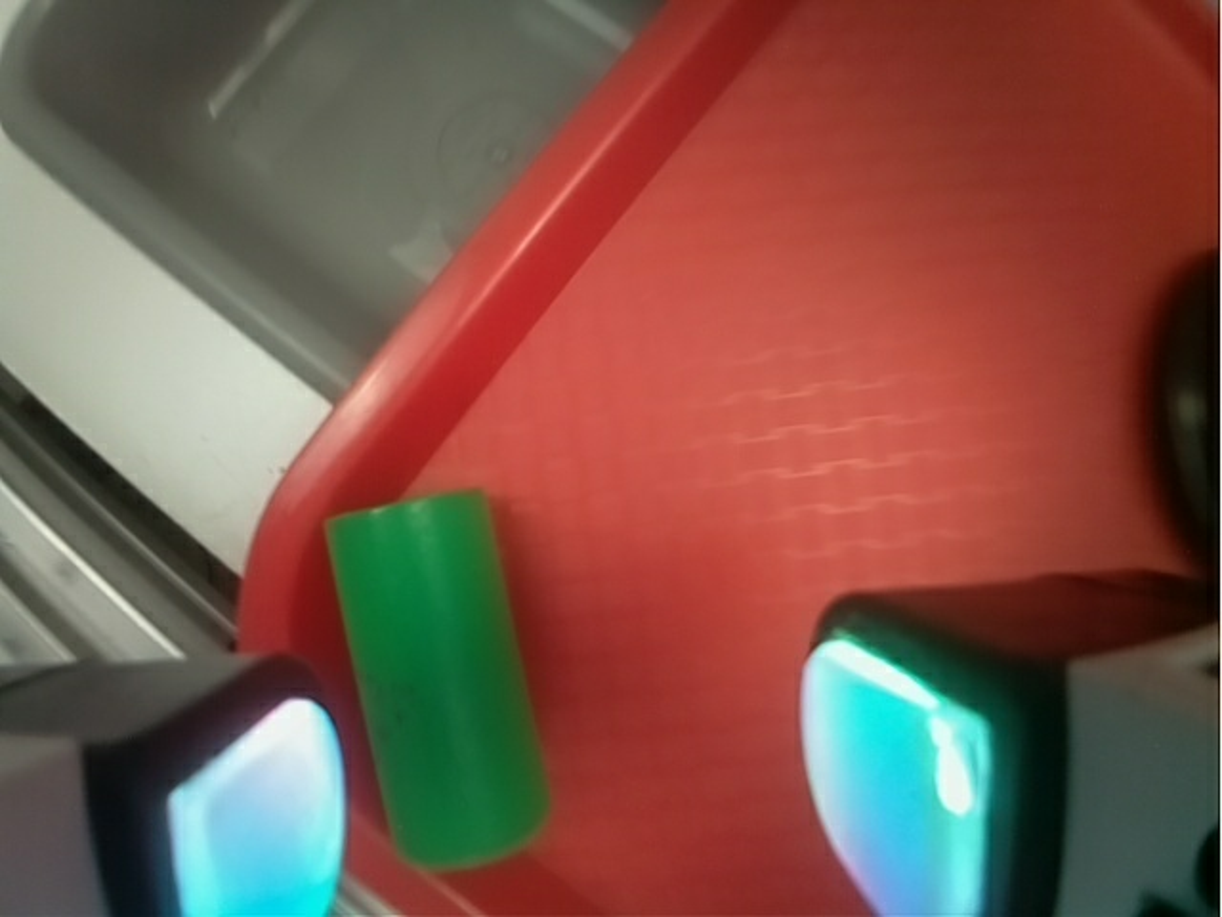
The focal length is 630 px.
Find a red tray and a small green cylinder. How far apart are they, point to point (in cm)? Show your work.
Red tray: pixel (770, 358), depth ≈ 13.9 cm
Small green cylinder: pixel (417, 564), depth ≈ 11.3 cm
Offset in the image plane ≈ 8.3 cm
Depth offset = 13.9 - 11.3 = 2.6 cm
Total distance = √(offset in the image plane² + depth offset²) = √(8.3² + 2.6²) = 8.7 cm
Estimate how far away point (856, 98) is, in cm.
14.3
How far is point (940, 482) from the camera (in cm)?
13.5
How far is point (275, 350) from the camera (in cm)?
15.5
